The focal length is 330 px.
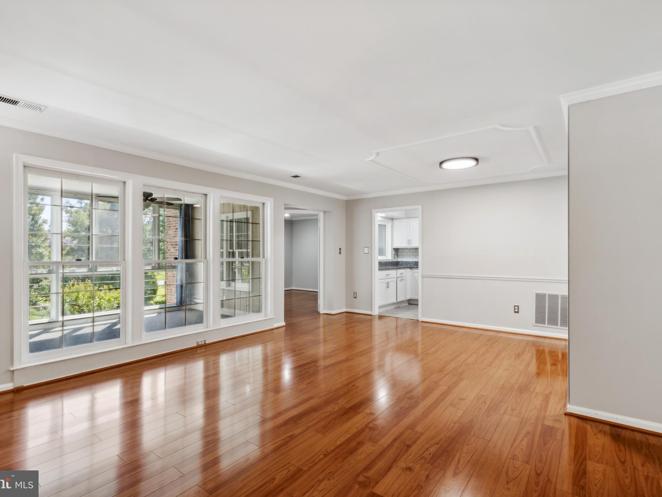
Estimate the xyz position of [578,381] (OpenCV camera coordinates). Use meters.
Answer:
(2.03, 1.09, 2.71)

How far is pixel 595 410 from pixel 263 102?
12.3 ft

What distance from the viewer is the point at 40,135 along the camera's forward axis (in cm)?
337

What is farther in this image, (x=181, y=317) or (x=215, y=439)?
(x=181, y=317)

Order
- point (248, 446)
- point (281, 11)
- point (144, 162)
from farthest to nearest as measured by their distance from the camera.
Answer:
1. point (144, 162)
2. point (248, 446)
3. point (281, 11)

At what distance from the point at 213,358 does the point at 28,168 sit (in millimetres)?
2851

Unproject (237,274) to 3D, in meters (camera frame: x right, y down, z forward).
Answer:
(-1.54, 0.43, 5.42)

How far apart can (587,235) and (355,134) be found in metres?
2.36

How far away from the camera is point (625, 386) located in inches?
99.9

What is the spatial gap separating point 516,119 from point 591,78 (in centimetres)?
77

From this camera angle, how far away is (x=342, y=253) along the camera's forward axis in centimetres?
752

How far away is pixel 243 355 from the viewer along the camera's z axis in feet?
14.2

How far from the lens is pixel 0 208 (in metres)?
3.13

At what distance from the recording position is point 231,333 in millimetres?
5168

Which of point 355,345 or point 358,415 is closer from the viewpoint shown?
point 358,415

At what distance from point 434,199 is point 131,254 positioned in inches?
201

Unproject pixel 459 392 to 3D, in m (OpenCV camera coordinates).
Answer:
(1.24, 1.39, 3.19)

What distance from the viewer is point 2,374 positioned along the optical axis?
314cm

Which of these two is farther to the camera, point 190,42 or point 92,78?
point 92,78

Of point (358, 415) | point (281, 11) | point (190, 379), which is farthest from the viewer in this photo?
point (190, 379)

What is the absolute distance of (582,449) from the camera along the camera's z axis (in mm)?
2247

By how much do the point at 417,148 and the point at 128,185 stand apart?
359 centimetres

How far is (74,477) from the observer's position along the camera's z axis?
1943 mm
